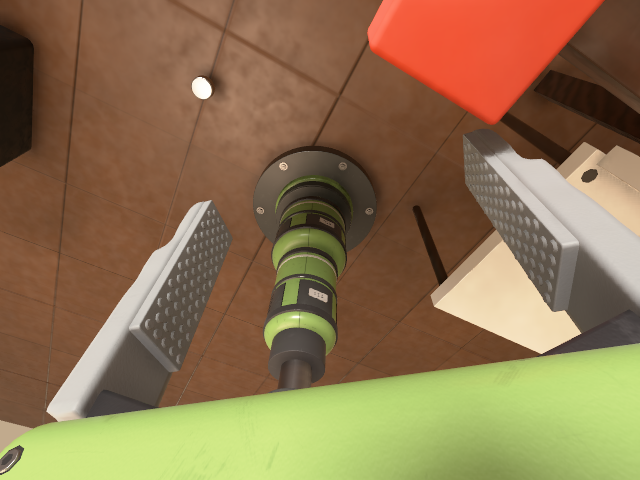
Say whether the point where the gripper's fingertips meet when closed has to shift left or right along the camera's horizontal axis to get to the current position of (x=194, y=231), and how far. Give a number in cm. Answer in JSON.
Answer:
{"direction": "left", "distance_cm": 5.4}

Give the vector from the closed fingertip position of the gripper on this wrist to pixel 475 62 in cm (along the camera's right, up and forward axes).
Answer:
(3.5, 2.6, -5.5)

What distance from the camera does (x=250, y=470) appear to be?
0.138ft

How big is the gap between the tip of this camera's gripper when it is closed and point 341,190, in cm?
95.3

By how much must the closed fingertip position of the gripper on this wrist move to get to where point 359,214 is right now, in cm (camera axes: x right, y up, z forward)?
(12.8, 6.6, 101.6)

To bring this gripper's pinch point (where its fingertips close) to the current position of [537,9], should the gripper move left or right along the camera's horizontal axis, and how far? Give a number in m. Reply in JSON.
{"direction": "right", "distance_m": 0.046}

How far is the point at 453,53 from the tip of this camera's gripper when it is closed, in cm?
6.9

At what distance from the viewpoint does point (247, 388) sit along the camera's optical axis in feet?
6.147

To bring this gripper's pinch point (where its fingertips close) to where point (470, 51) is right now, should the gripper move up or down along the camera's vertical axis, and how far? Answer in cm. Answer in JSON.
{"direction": "up", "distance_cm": 2.9}

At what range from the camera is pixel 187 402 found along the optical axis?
1.984 m

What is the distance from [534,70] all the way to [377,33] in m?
0.043

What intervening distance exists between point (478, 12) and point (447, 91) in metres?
0.019

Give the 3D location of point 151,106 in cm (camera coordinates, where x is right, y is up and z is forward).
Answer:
(-50.8, 40.3, 103.0)

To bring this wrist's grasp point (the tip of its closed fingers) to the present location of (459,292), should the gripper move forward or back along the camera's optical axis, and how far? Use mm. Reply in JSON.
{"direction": "forward", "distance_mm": 640}

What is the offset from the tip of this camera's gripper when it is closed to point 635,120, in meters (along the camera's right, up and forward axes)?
(0.586, 0.204, 0.497)

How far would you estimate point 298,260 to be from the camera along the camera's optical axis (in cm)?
81.7

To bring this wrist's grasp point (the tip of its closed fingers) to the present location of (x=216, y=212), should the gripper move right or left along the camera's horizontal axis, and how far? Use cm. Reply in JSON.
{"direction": "left", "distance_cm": 5.1}

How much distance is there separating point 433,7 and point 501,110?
34 millimetres

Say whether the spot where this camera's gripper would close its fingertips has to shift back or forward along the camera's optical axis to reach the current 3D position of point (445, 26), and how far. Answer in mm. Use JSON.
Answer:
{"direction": "back", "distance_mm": 59}

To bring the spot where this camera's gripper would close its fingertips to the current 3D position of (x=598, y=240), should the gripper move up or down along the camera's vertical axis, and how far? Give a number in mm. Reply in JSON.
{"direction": "down", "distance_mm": 20}
